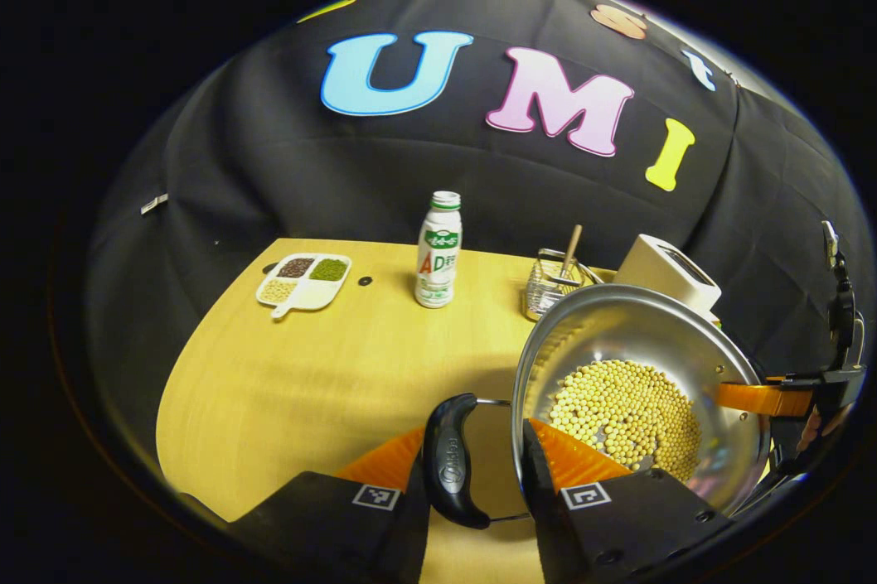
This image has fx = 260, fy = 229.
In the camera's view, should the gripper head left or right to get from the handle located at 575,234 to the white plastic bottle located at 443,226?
left

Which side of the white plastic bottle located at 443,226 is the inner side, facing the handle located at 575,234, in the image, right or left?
right

